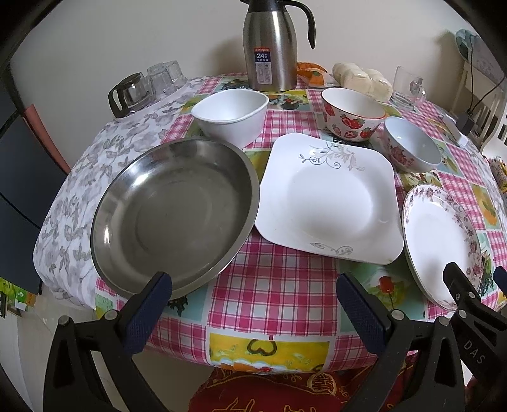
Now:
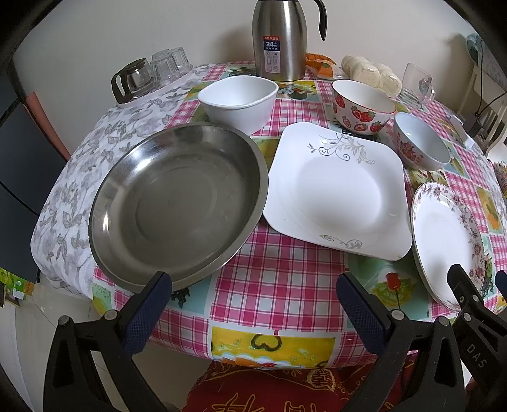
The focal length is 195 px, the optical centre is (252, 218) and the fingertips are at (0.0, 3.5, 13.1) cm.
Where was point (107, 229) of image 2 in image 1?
[108, 242]
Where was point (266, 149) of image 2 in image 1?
[258, 161]
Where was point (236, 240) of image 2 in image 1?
[230, 249]
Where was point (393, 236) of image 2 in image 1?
[384, 240]
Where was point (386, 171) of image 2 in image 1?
[377, 177]
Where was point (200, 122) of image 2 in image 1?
[195, 136]
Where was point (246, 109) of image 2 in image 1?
[237, 123]
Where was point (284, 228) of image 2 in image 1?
[275, 238]
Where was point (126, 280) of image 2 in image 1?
[127, 290]
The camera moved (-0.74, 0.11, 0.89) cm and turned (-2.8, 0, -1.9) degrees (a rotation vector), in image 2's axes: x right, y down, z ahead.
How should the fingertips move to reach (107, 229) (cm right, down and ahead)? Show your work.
Match in image 1: (108, 242)
Lens distortion: too large to triangulate
Depth by eye ~ 20.0 cm
Right of the camera ~ -18.7 cm
Down from the camera ~ 1.5 cm
Offset = (right, down, depth) - fingertips = (-18.7, 1.5, 20.0) - (0.0, 3.5, 13.1) = (-18.7, -2.0, 6.9) cm
Would closing now pinch that exact spot? no
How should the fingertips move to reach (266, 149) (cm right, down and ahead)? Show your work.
Match in image 1: (258, 161)
Lens distortion: small
Without the rotation = (258, 161) rotated by (2.8, 0, 1.9) degrees = (260, 151)
Parallax in x = 260 - 266 = -6 px, too small to triangulate
Depth by eye ~ 25.6 cm
Right of the camera ~ 1.9 cm
Down from the camera ~ -9.4 cm
Offset = (right, down, depth) - fingertips = (1.9, -9.4, 25.6) - (0.0, 3.5, 13.1) = (1.9, -12.9, 12.5) cm
Would closing now pinch that exact spot? no
